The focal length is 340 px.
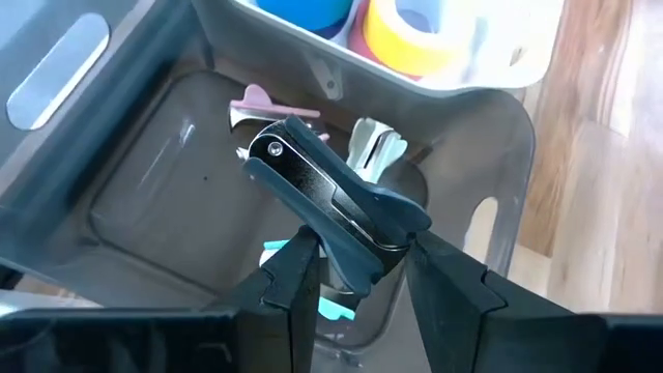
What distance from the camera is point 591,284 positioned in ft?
0.691

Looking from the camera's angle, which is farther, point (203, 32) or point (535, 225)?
point (535, 225)

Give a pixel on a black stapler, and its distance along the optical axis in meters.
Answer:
[332, 202], 0.089 meters

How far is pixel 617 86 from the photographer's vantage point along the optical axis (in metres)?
0.262

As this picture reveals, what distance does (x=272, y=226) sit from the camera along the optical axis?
0.182 metres

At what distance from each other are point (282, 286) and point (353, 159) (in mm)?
121

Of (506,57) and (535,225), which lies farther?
(506,57)

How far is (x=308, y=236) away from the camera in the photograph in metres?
0.096

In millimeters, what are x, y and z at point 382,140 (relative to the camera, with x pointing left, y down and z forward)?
(-26, -26, 178)

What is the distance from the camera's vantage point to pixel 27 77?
0.123 m

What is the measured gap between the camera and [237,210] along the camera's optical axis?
0.180 m

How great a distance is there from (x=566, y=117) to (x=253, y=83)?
22.3 cm

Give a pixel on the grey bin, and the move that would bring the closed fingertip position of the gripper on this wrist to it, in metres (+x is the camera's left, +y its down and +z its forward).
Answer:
(114,135), offset (0.124, -0.047, 0.063)

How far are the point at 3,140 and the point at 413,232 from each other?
149 millimetres

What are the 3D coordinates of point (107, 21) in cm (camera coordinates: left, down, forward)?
(9.8, -7.3, 14.3)

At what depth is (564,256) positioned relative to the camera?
21.2 cm

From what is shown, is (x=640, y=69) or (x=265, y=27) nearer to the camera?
(x=265, y=27)

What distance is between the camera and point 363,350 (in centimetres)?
17.5

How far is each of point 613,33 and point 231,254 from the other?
0.347 m
